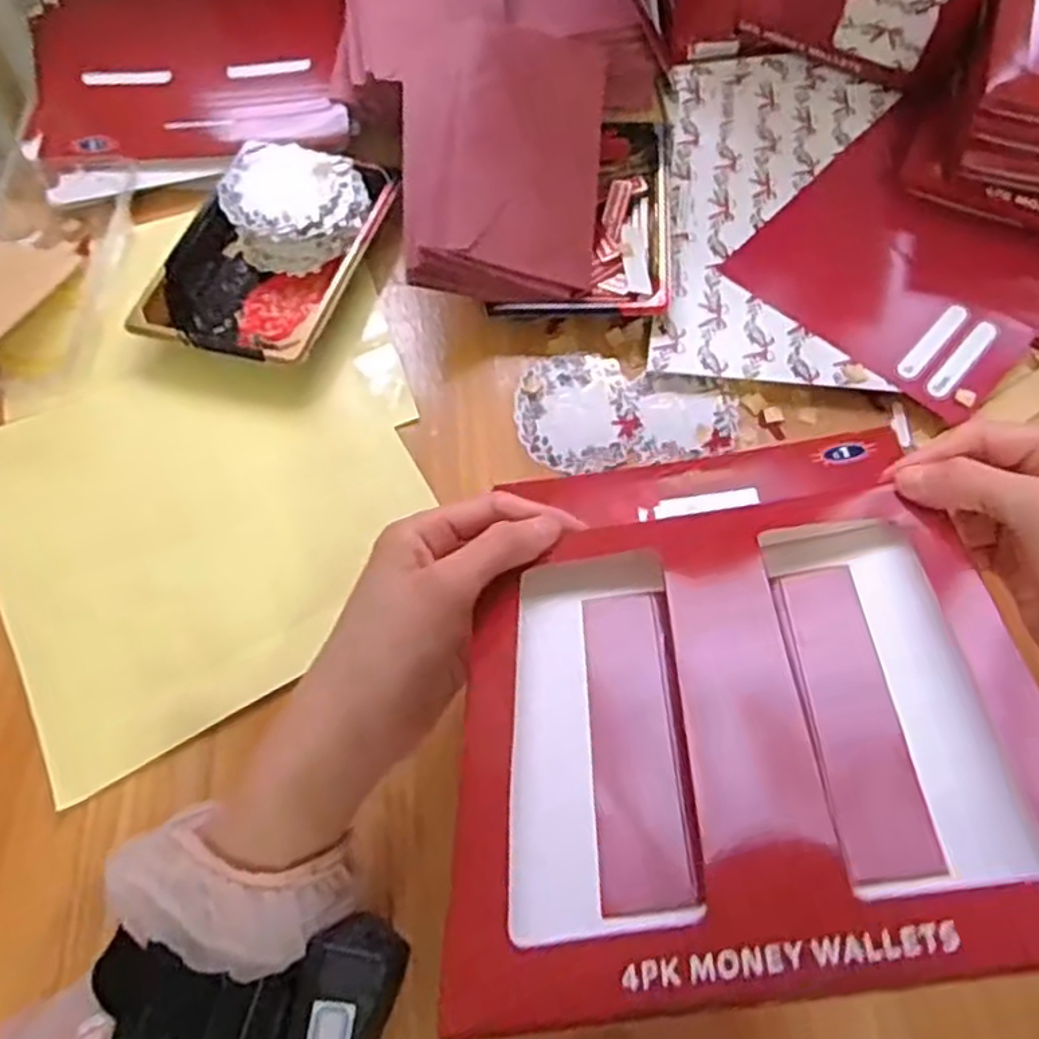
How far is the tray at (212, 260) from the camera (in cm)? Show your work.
Edges: (127, 329), (398, 178)
Actual size ≈ 19.1 cm
Apparent size = √((398 - 127)² + (329 - 178)²) = 310 px
Focal length ≈ 840 px
Distance from the camera = focal length × actual size / apparent size = 840 × 19.1 / 310 = 51.8 cm
